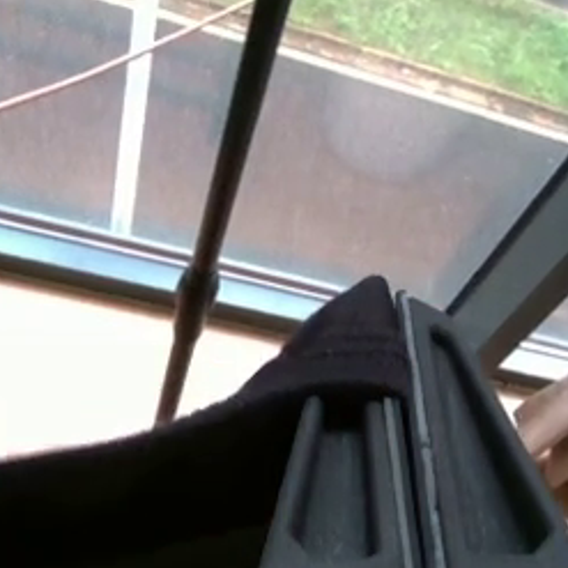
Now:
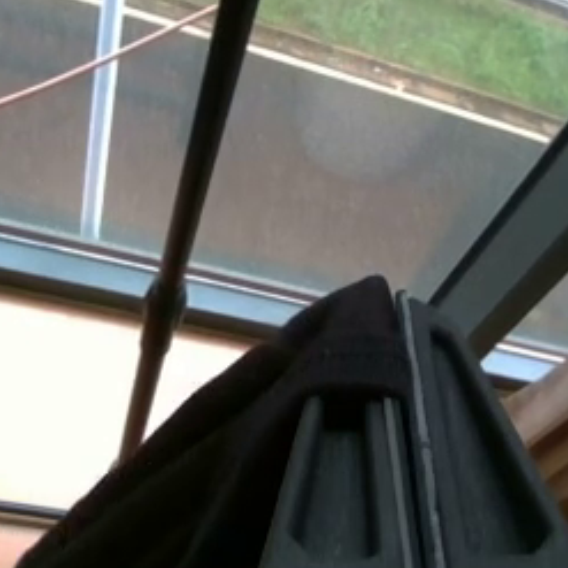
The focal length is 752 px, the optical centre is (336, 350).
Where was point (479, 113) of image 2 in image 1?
[508, 115]
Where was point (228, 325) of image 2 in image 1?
[252, 319]
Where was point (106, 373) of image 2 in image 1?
[132, 364]
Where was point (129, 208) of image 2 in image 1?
[161, 203]
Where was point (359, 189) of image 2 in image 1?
[387, 187]
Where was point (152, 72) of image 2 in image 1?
[186, 71]
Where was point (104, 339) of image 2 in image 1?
[133, 330]
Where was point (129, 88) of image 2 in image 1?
[163, 87]
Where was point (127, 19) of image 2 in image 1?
[160, 19]
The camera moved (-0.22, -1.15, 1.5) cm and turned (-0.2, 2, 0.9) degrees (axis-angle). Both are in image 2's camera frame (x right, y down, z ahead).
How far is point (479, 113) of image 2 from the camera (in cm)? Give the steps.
Match in image 1: (508, 115)
Lens distortion: small
With the camera's turn undone = (508, 115) rotated by (0.2, -2, -0.9) degrees = (477, 111)
Parallax in x = 477 − 479 = -2 px, too small to triangulate
Estimated depth ≈ 112.0 cm
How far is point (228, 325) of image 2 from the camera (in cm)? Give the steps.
Match in image 1: (252, 319)
Lens distortion: small
With the camera's turn undone = (252, 319) rotated by (0.2, -2, -0.9) degrees = (225, 318)
Parallax in y = 318 − 325 = -7 px, too small to triangulate
Estimated depth ≈ 143.2 cm
